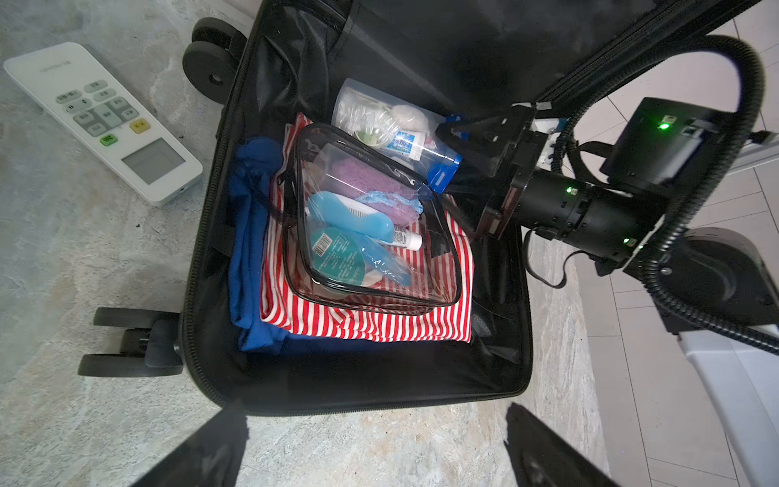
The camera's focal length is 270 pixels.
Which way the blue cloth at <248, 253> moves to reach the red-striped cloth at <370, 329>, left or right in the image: right.
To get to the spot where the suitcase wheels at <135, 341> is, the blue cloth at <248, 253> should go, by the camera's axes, 0.07 m left, 0.06 m down and 0.01 m back.
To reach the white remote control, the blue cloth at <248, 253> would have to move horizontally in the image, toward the left.
